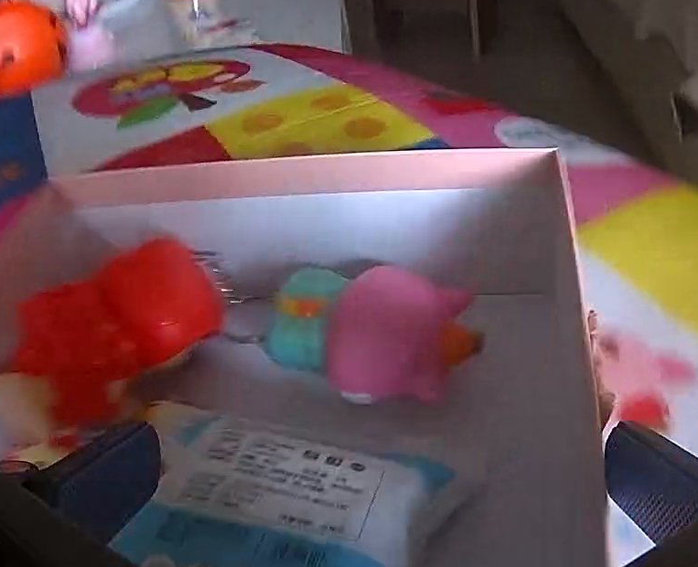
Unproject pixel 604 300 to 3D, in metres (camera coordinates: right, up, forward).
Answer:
(0.097, -0.007, 0.248)

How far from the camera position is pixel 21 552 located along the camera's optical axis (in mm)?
69

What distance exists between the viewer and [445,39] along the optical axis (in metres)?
1.646

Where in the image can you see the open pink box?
(562,240)

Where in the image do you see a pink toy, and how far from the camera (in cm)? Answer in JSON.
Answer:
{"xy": [392, 346], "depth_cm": 20.3}

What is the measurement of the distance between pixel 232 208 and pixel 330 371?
6.9 centimetres

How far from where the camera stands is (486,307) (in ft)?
0.769

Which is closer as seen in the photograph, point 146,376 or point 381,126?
point 146,376

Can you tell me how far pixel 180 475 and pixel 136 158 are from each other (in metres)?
0.242

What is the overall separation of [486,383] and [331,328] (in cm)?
5.1

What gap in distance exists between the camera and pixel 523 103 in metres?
1.364

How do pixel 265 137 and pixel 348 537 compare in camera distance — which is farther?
pixel 265 137

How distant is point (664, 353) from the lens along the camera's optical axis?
0.732 ft

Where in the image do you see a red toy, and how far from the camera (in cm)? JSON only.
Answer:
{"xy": [114, 327], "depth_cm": 21.4}

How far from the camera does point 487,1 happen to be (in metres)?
1.531

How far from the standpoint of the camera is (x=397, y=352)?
202mm

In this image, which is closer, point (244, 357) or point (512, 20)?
point (244, 357)

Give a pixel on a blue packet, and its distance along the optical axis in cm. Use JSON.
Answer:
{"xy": [279, 515], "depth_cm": 15.9}

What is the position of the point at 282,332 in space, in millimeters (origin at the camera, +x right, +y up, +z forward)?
(-22, -16, 221)

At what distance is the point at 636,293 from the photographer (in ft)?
0.815
